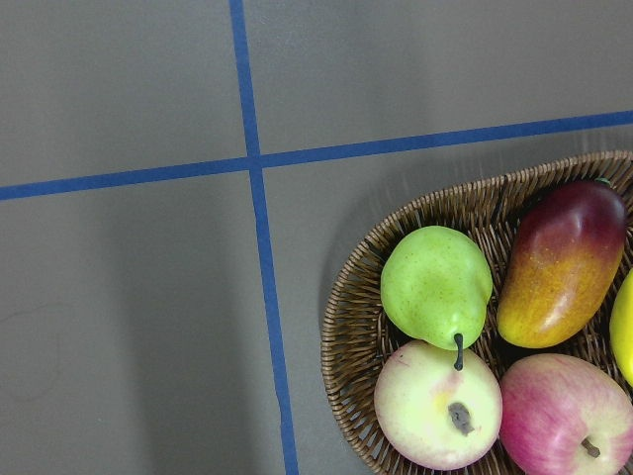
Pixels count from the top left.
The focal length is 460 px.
**How much extra depth does the basket at column 356, row 335 have over the pear at column 436, row 282, in millimeters? No need to be exact.**
63

**How much extra depth does point column 341, row 206 have over point column 597, row 294, in millimeters? No need to be exact.**
64

**How much extra depth does point column 27, row 448 have over point column 463, row 399, in millimeters? No need to be exact.**
82

**Need depth of point column 464, row 202 from the camera. (in millimeters) No need to be exact.**
319

**is point column 319, row 71 closer than 750 millimetres to the camera
Write 1 for yes and 0 for no.**
1

